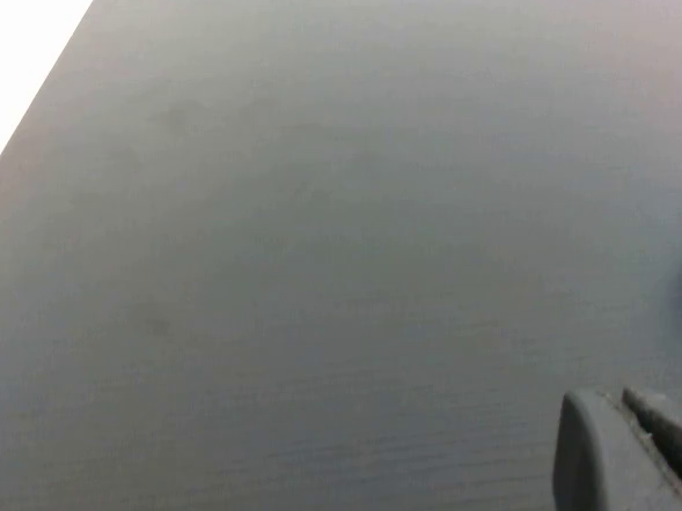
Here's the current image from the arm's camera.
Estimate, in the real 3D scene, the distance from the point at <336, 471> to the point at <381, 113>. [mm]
211
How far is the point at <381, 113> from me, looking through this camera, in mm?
358
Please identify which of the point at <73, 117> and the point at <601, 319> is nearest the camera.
point at <601, 319>
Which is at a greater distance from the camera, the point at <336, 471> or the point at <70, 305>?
point at <70, 305>
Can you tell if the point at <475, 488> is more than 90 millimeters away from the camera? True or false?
true
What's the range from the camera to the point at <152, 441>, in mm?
209
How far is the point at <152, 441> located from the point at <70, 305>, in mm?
77
